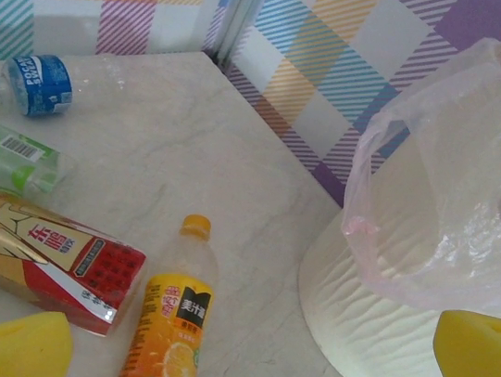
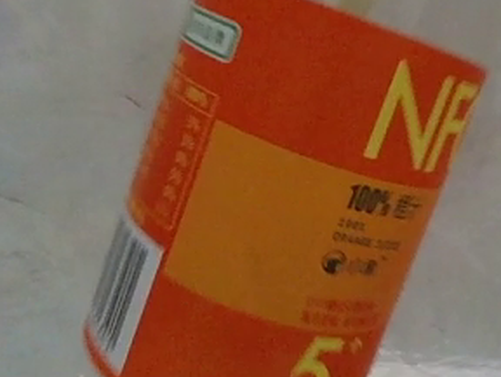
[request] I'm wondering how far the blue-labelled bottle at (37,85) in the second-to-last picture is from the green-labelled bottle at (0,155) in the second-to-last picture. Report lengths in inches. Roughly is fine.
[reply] 4 inches.
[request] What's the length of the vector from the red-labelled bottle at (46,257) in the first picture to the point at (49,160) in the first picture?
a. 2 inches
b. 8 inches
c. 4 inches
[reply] c
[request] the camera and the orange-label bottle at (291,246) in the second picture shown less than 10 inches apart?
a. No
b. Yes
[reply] b
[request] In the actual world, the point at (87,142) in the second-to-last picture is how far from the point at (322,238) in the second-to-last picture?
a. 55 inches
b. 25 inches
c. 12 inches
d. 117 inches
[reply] c
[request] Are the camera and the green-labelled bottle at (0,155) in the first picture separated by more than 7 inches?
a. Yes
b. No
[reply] a
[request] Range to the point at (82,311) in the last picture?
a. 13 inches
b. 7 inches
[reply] b
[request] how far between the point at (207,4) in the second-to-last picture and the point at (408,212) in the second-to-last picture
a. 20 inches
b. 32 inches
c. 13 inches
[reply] a
